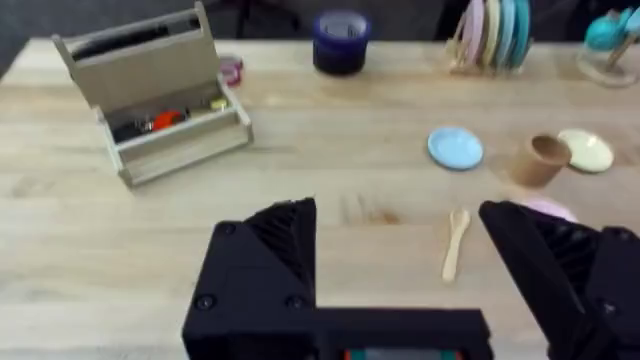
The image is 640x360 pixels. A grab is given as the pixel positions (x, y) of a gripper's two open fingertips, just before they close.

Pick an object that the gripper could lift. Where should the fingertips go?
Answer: [[510, 147], [565, 179]]

